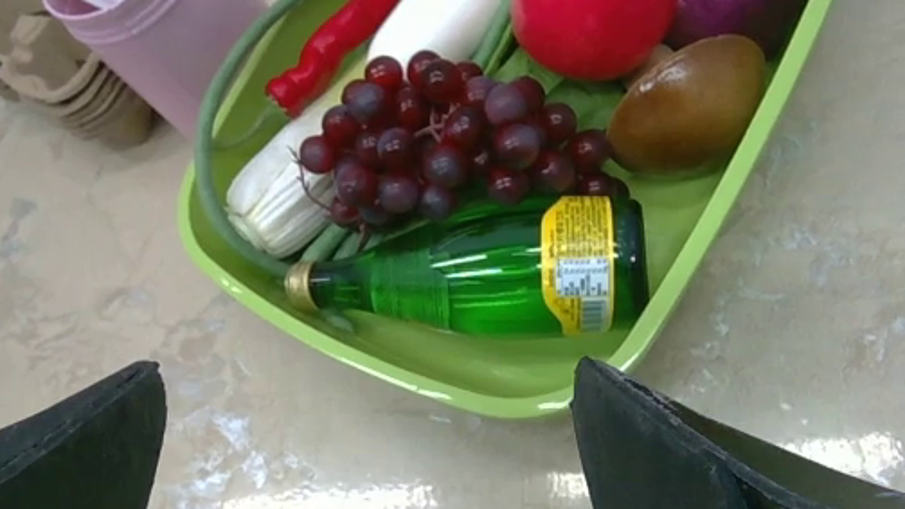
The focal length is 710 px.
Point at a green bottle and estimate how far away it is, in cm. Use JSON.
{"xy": [540, 267], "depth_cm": 31.8}
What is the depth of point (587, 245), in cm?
31.1
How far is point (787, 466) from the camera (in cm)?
8.8
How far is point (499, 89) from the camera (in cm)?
32.3
